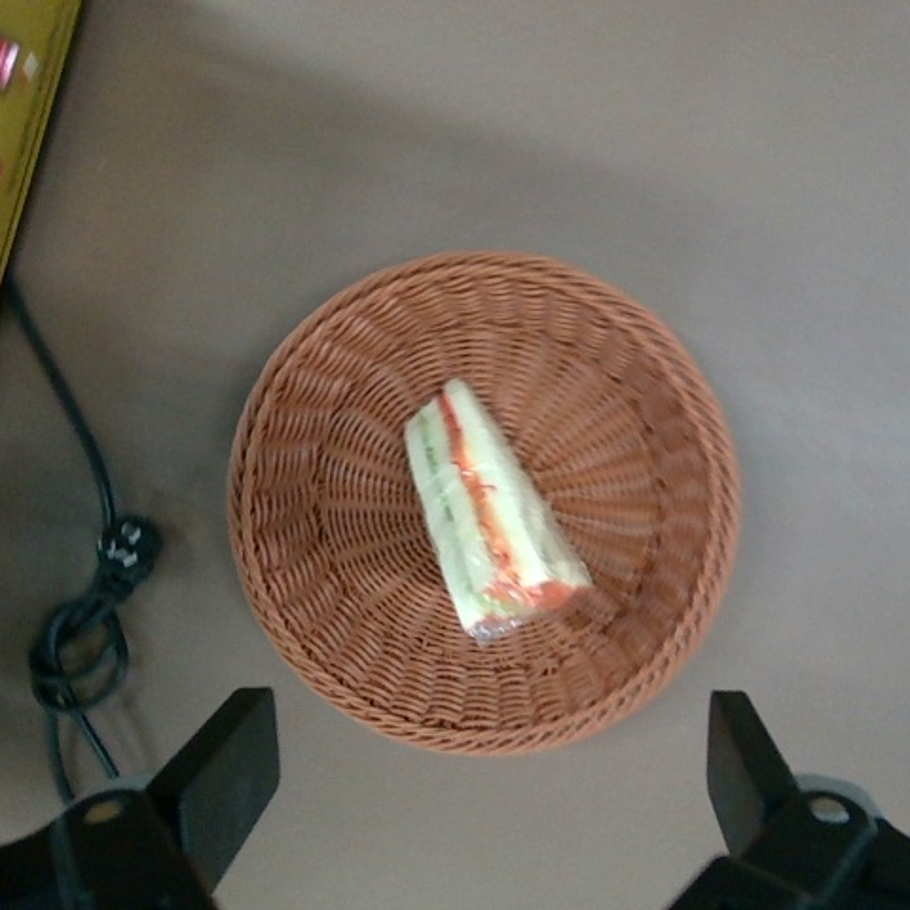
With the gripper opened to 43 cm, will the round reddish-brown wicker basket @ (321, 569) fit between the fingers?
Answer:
Yes
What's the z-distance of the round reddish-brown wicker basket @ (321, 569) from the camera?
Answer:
46.5 cm
